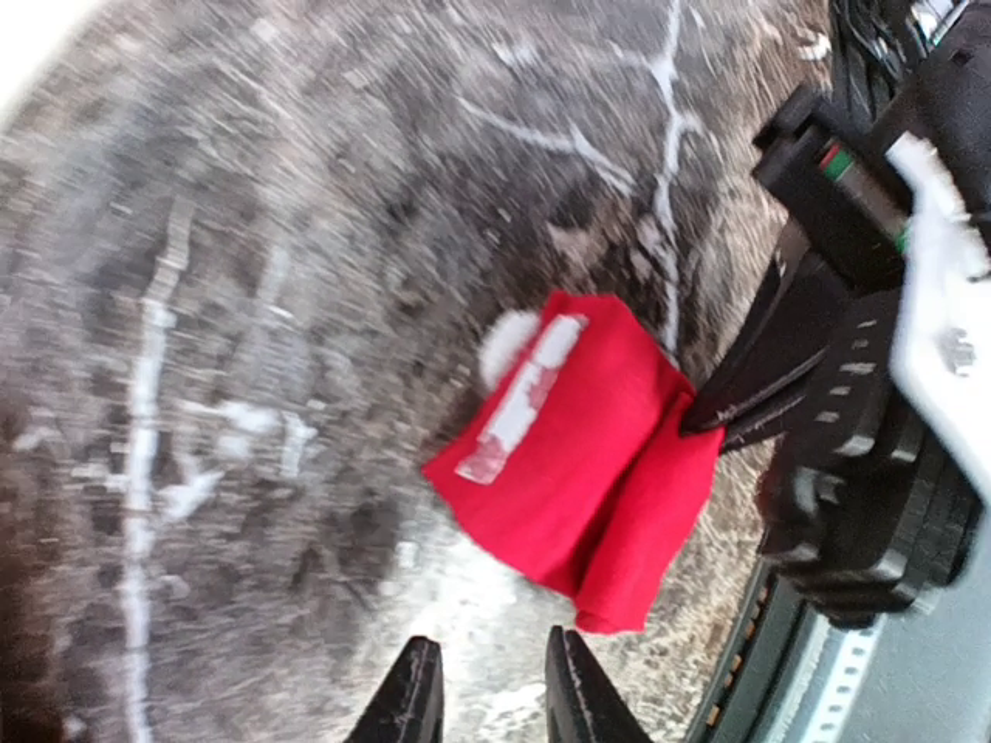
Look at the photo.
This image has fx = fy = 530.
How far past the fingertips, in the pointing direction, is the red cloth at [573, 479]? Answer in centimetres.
6.5
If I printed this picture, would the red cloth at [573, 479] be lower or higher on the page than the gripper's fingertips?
higher
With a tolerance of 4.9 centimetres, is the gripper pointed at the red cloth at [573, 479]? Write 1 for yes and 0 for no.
1
